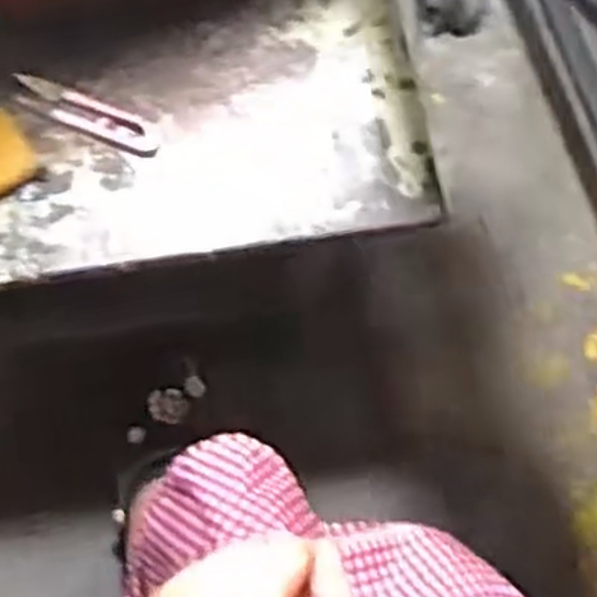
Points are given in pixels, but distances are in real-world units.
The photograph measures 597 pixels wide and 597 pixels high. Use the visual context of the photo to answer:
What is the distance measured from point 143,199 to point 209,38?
0.118m

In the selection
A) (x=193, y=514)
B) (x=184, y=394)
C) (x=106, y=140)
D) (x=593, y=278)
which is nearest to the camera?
(x=193, y=514)

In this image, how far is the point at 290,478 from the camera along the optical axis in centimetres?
49.2

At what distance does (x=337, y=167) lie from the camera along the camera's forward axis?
1.973ft

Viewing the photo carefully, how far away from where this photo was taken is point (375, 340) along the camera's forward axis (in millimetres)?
967

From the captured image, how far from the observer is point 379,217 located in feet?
1.973

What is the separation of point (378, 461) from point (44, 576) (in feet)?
1.120

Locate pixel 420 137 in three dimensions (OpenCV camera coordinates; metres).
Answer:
(0.076, -0.103, 0.620)

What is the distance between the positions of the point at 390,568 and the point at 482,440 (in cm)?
53.9

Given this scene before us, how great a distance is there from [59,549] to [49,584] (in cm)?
3.3

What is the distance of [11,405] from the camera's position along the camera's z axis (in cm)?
93.0

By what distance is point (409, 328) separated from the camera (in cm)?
97.7

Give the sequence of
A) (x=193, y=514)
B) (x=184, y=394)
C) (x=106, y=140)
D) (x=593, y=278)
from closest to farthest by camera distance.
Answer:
(x=193, y=514)
(x=106, y=140)
(x=184, y=394)
(x=593, y=278)

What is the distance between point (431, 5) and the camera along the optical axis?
1059 millimetres

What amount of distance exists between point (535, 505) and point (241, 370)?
1.090ft

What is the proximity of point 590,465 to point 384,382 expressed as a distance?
0.723 feet

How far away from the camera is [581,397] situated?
1.000 m

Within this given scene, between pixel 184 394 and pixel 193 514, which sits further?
pixel 184 394

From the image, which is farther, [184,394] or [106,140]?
[184,394]

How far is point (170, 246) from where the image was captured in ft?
1.895

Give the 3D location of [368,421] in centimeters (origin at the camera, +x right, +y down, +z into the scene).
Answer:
(6.8, 12.3, 96.0)

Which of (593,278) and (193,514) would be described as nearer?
(193,514)

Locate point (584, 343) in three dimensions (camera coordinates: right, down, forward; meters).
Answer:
(0.285, 0.046, 1.009)
